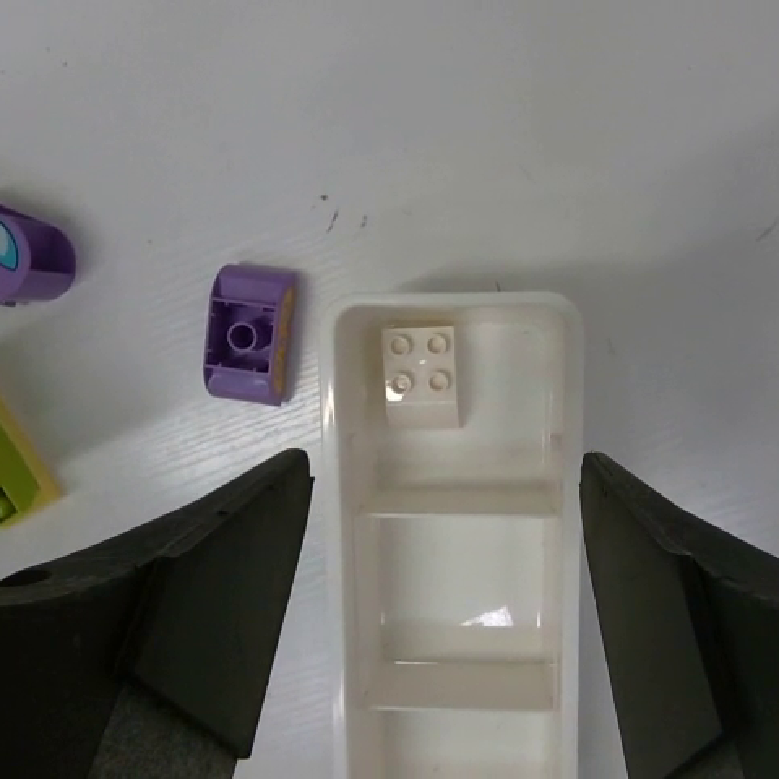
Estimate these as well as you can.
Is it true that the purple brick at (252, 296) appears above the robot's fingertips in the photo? yes
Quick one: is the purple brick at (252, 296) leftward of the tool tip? yes
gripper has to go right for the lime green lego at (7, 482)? no
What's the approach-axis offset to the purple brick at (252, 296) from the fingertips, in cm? 12.9
